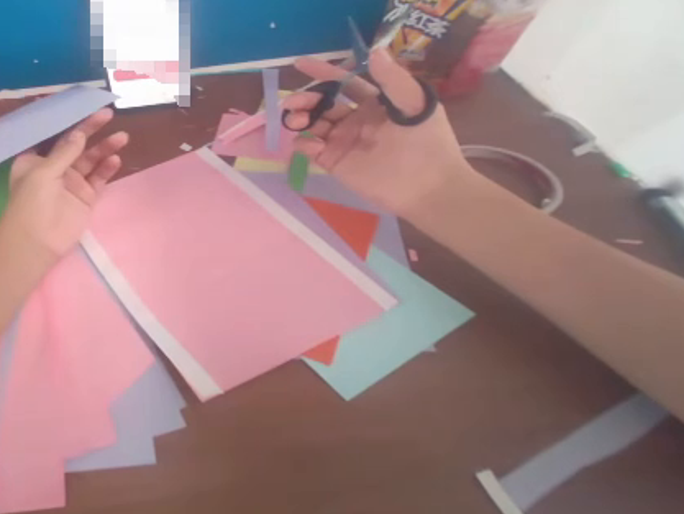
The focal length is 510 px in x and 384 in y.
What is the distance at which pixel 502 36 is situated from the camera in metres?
0.441

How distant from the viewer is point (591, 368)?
0.406 metres

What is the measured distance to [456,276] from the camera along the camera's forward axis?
0.419 metres

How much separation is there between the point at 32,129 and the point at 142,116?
11.5 centimetres

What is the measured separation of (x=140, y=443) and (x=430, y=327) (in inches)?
7.80

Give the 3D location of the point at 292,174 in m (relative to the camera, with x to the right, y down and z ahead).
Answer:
(-0.032, -0.085, 0.436)

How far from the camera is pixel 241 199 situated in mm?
414

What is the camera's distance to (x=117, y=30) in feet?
1.199

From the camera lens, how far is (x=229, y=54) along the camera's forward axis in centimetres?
47.1

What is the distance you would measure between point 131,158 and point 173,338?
199 millimetres

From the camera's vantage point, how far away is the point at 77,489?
292 mm

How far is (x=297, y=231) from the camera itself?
41.3 cm

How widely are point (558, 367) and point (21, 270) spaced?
1.061 ft

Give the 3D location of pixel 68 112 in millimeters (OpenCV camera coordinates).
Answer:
(-215, -153, 380)

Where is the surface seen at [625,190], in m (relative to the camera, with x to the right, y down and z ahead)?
(0.196, -0.073, 0.496)

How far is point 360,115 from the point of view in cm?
38.6
